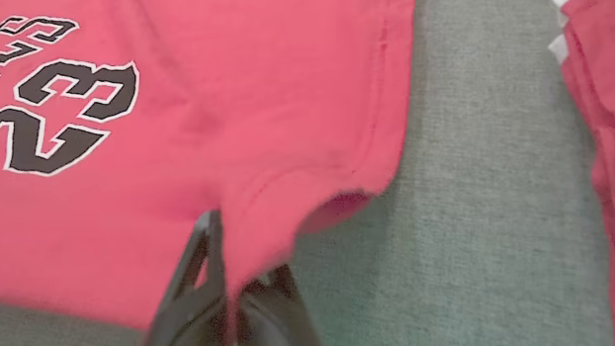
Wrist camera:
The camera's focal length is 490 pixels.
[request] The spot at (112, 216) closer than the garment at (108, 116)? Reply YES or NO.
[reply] YES
